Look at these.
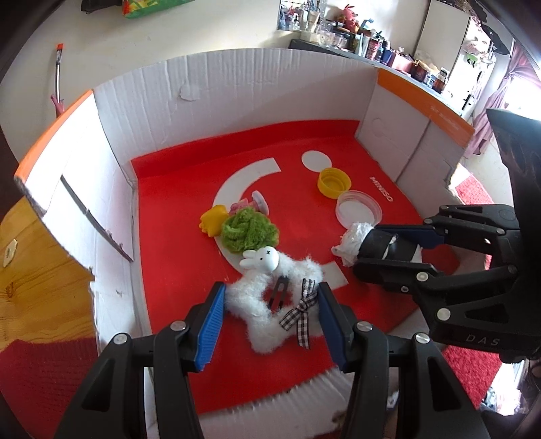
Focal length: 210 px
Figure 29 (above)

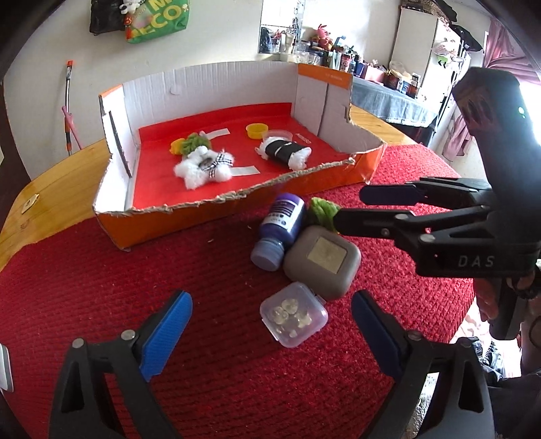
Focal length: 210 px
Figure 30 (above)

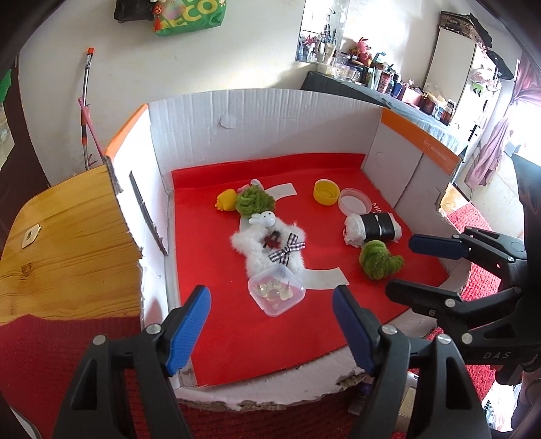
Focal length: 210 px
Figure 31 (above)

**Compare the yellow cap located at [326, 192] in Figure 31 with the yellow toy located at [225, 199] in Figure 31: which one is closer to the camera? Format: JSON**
{"answer": "yellow toy"}

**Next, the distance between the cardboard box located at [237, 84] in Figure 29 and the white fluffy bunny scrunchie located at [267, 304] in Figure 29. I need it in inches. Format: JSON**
{"answer_in": 6.7}

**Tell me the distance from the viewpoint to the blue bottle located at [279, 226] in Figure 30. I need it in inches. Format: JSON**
{"answer_in": 5.5}

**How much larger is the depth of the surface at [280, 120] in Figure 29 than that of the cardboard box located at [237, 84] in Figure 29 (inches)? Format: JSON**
{"answer_in": 1.8}

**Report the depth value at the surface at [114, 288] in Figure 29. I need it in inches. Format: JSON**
{"answer_in": 3.8}

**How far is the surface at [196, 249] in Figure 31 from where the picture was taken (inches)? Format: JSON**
{"answer_in": 6.8}

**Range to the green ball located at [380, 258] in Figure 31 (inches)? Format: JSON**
{"answer_in": 6.2}

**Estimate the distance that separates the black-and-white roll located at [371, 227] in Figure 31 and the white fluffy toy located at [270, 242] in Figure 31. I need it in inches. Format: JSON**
{"answer_in": 3.9}

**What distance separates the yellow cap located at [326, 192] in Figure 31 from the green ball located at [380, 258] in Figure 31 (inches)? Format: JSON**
{"answer_in": 4.1}

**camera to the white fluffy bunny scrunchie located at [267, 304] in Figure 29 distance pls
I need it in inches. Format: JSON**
{"answer_in": 4.3}

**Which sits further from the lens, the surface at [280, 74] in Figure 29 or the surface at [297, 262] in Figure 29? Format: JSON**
{"answer": "surface at [280, 74] in Figure 29"}

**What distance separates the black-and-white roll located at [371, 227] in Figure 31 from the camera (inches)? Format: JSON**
{"answer_in": 7.2}

